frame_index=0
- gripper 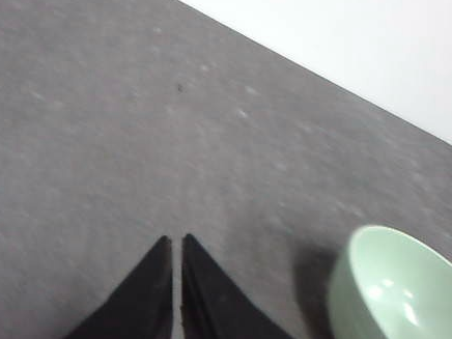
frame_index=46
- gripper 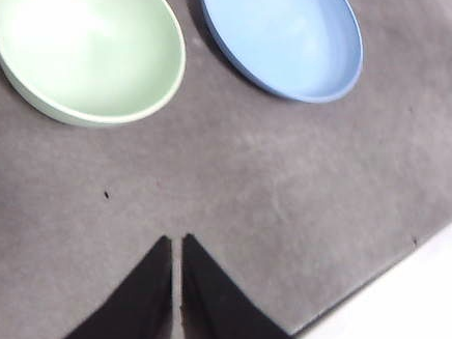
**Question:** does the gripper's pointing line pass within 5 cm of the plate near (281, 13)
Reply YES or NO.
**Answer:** NO

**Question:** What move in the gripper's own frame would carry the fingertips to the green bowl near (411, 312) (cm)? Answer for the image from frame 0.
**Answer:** Right: 16.7 cm, down: 16.8 cm and forward: 17.1 cm

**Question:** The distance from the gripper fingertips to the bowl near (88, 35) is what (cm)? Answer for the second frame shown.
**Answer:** 29.1 cm

